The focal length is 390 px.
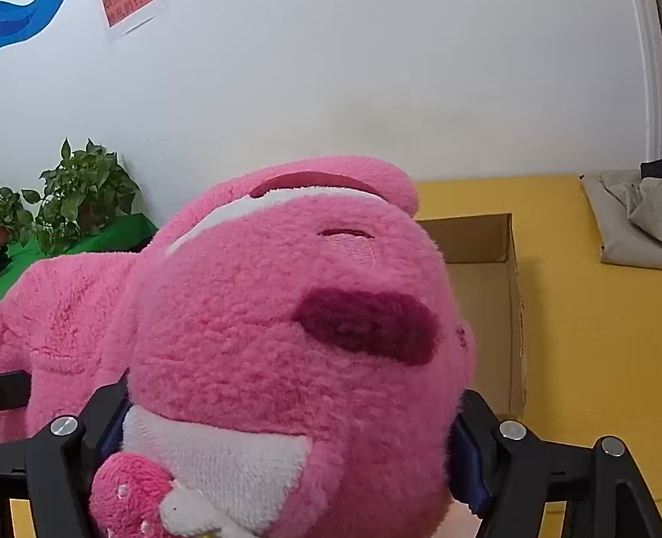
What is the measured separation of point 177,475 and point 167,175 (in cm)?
127.1

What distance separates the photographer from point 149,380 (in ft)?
0.24

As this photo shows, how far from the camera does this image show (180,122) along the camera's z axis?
104.0 centimetres

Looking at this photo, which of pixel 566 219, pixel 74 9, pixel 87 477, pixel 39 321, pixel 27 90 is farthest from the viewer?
pixel 27 90

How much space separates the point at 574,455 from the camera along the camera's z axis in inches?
2.82

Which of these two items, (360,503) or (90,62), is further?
(90,62)

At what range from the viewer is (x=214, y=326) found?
0.08 metres

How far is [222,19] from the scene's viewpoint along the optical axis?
0.82 metres

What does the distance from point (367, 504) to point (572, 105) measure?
3.037ft

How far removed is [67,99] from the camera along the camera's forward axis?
3.681 ft

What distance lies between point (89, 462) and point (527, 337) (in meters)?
0.47

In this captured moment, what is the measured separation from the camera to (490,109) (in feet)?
2.52

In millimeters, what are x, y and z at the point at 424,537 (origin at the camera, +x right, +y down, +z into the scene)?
(27, 71, 81)

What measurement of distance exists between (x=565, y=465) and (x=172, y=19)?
1194 mm

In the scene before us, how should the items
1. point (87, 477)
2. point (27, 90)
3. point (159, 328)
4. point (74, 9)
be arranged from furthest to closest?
point (27, 90) → point (74, 9) → point (159, 328) → point (87, 477)

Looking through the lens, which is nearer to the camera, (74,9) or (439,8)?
(439,8)

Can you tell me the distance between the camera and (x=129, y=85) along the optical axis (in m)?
1.01

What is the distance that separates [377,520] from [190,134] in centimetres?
116.9

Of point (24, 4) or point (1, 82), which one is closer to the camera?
point (24, 4)

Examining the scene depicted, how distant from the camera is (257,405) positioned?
0.07 metres

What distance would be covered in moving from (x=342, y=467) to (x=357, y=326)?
0.092ft

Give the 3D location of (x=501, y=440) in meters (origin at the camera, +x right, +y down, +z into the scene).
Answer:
(0.040, 0.040, 0.076)

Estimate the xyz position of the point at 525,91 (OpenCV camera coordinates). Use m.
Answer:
(0.449, -0.385, 0.717)
